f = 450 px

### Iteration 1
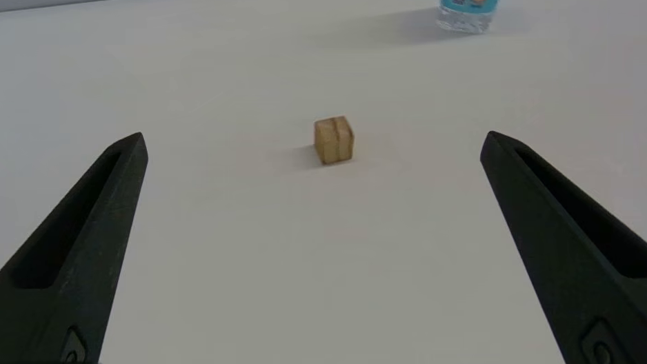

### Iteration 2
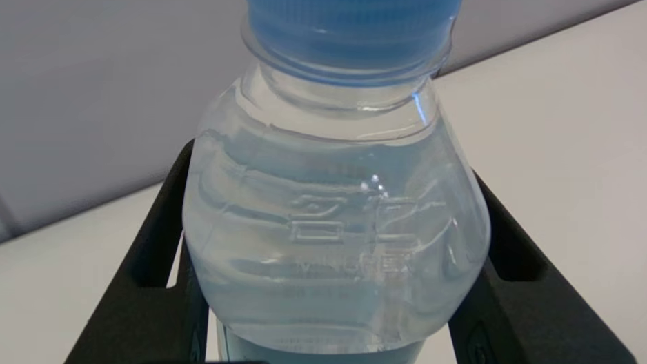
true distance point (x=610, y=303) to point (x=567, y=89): 25.3 cm.
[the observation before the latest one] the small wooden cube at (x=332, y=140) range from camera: 34.2 cm.
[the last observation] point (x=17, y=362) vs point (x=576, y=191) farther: Point (x=576, y=191).
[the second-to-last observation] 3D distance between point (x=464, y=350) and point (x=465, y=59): 29.4 cm.
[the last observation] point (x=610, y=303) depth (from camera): 30.5 cm.
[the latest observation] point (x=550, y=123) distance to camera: 43.4 cm.
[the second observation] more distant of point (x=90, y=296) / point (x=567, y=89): Point (x=567, y=89).
